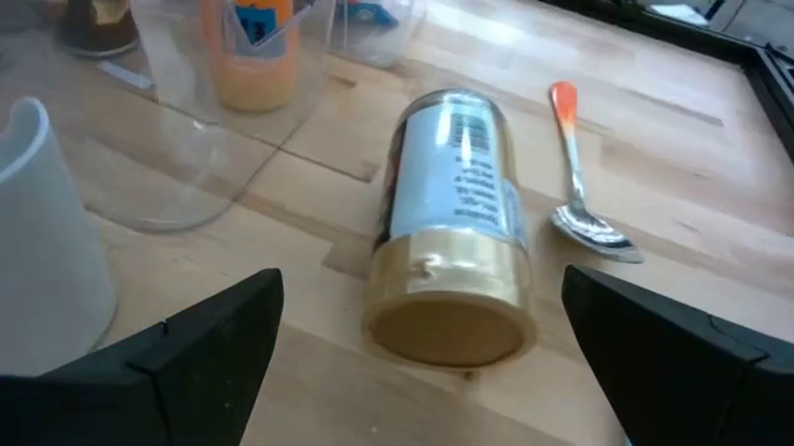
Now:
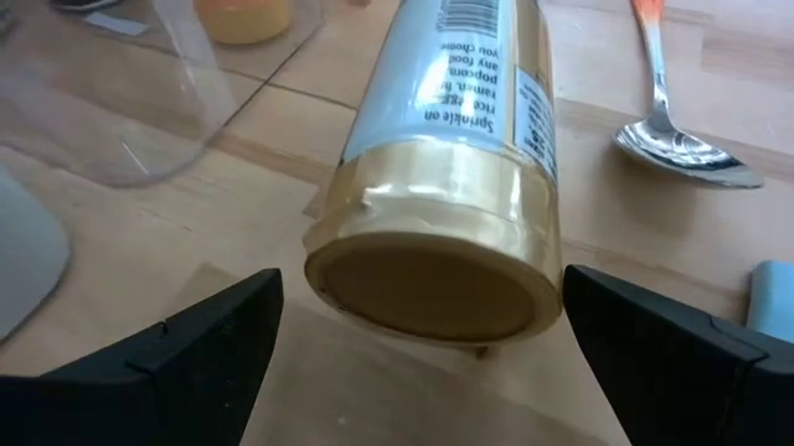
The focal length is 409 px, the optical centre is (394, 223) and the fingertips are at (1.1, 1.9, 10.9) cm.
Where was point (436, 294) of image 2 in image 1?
[455, 331]
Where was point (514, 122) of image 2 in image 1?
[507, 217]
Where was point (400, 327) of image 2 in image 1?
[416, 358]
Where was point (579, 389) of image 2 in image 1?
[548, 401]
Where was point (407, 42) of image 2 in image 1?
[430, 151]
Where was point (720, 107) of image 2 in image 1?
[614, 197]
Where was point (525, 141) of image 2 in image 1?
[514, 230]
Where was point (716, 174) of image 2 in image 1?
[616, 251]
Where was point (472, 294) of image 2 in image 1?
[479, 331]
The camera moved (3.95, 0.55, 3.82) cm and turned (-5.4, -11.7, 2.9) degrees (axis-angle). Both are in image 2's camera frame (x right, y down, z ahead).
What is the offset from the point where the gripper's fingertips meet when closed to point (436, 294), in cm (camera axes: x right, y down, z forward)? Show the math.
In image 1: (455, 331)
Lens distortion: small
Corrected for the turn = (455, 331) rotated by (5.4, 11.7, -2.9) degrees = (547, 290)
Disparity in x = 547 - 436 = 111 px
Pixels from centre = 547 - 394 = 153 px
Depth = (focal length * move right - pixels from centre * move ahead) / disparity = (409 * 3.95 - 153 * 3.82) / 111 = (1615.55 - 584.46) / 111 = 1031.09 / 111 = 9.3 cm
Right of the camera = (x - centre x) * depth / focal length = (436 - 394) * 9.3 / 409 = 1.0 cm
Down from the camera = (y - centre y) * depth / focal length = (294 - 223) * 9.3 / 409 = 1.6 cm
Offset = (right, down, depth) - fingertips = (1.0, 1.6, 9.3) - (1.1, 1.9, 10.9) = (-0.1, -0.3, -1.6) cm
Would closing now pinch that exact spot? yes
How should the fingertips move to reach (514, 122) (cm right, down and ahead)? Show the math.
In image 1: (507, 217)
Lens distortion: small
Corrected for the turn = (507, 217) rotated by (5.4, 11.7, -2.9) degrees = (603, 168)
Disparity in x = 603 - 514 = 89 px
Pixels from centre = 603 - 394 = 209 px
Depth = (focal length * move right - pixels from centre * move ahead) / disparity = (409 * 3.95 - 209 * 3.82) / 89 = (1615.55 - 798.38) / 89 = 817.17 / 89 = 9.2 cm
Right of the camera = (x - centre x) * depth / focal length = (514 - 394) * 9.2 / 409 = 2.7 cm
Down from the camera = (y - centre y) * depth / focal length = (122 - 223) * 9.2 / 409 = -2.3 cm
Offset = (right, down, depth) - fingertips = (2.7, -2.3, 9.2) - (1.1, 1.9, 10.9) = (1.6, -4.2, -1.7) cm
Would closing now pinch that exact spot? no
